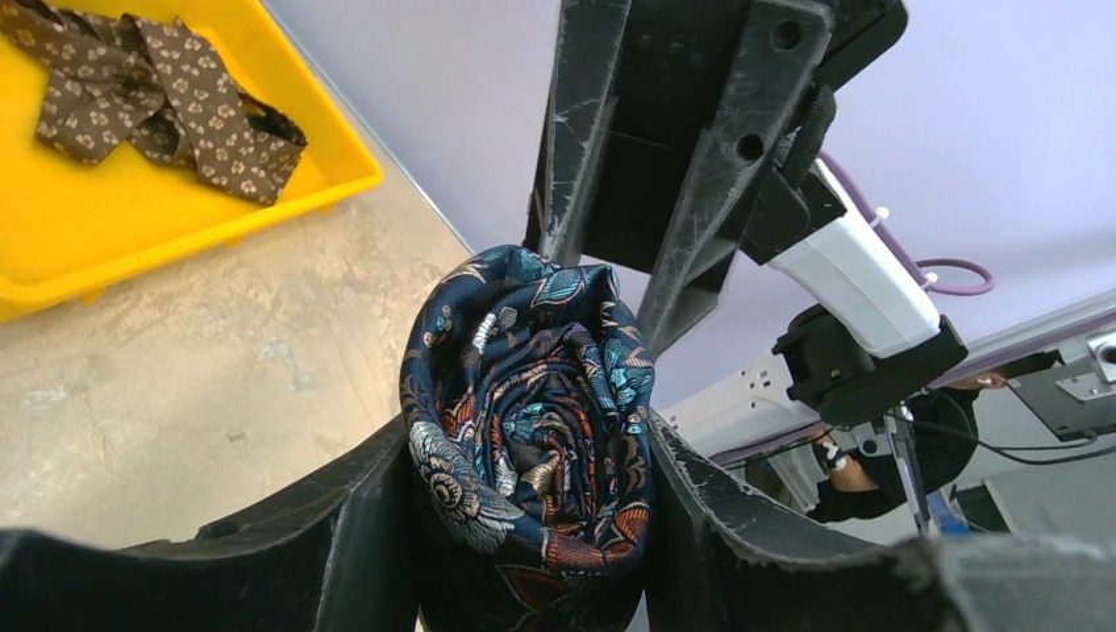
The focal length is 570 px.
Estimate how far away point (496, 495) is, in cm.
9.1
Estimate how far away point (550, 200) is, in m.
0.163
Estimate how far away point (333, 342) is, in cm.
55.0
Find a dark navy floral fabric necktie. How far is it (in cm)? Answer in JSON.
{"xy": [528, 362], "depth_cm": 12.2}
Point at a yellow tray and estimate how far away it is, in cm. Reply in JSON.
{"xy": [99, 223], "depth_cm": 42.4}
